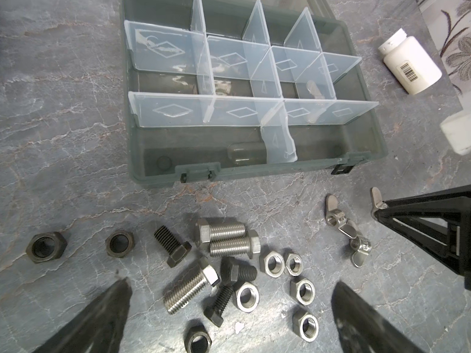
### How much does the wrist need to advance for the fingertips to be even with the black screw near column 178, row 250?
About 67mm.

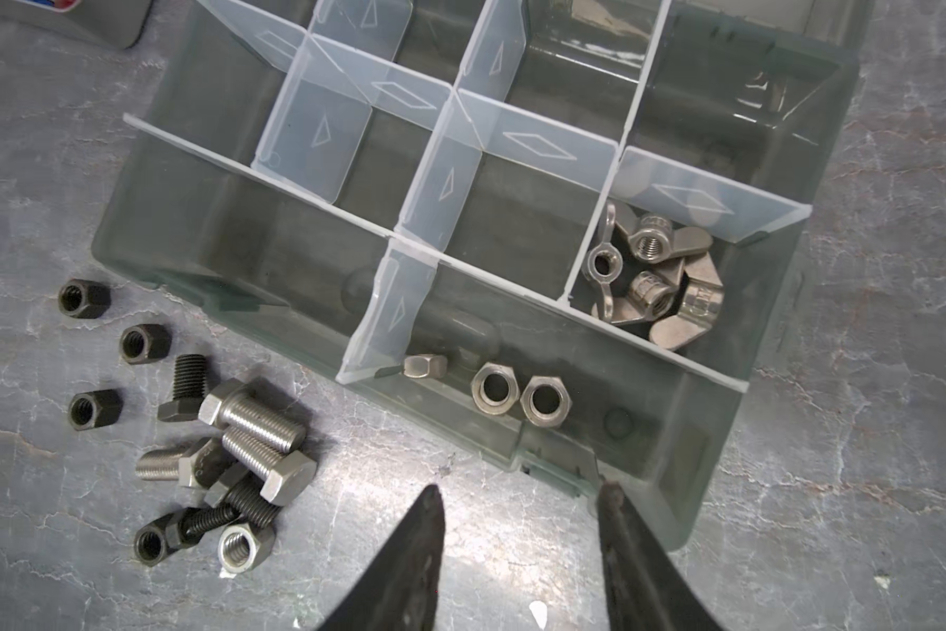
### How much does the wrist need to advance for the fingertips to be even with the silver nut near column 546, row 401?
About 80mm.

